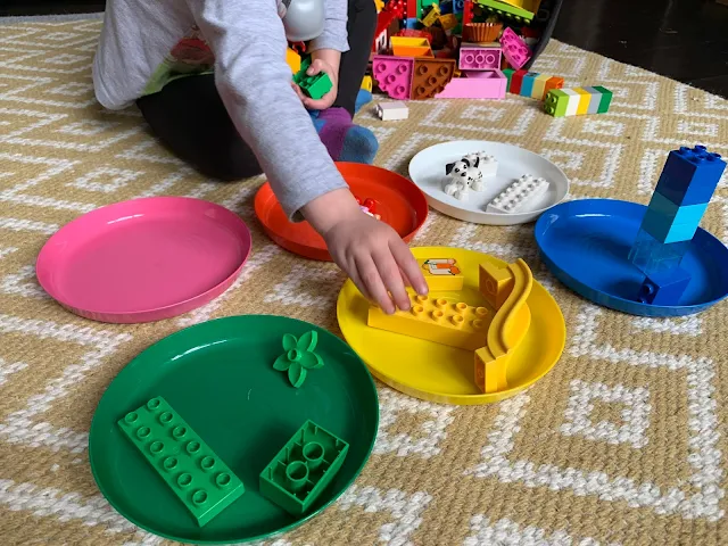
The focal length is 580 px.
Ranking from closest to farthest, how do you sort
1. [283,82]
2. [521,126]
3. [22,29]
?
[283,82], [521,126], [22,29]

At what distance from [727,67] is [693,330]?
48.5 inches

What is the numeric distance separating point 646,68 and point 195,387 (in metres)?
1.40

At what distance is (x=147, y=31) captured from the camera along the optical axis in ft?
2.58

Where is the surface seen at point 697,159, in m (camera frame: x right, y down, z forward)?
(0.31, -0.10, 0.53)

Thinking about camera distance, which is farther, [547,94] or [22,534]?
[547,94]

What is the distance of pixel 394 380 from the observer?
19.1 inches

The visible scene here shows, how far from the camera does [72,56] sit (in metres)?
1.23

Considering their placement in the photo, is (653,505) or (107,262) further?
(107,262)

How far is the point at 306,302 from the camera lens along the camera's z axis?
1.95 ft

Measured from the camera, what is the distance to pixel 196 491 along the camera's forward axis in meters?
0.39

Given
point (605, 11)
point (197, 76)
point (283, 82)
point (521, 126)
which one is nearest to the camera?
point (283, 82)

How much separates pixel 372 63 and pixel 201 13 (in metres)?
0.57

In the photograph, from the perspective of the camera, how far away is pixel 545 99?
1085 millimetres

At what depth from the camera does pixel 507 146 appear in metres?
0.87

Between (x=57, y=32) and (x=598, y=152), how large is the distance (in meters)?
1.27

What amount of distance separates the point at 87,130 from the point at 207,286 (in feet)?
1.63

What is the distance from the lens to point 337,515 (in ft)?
1.32

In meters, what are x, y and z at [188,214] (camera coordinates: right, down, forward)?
(-0.21, -0.07, 0.70)

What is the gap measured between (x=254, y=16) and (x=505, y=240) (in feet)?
1.23

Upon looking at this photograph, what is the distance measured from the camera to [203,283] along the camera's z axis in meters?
0.60

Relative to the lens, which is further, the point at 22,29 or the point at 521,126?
the point at 22,29

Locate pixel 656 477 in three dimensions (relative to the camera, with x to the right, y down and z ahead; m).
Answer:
(0.22, 0.15, 0.44)
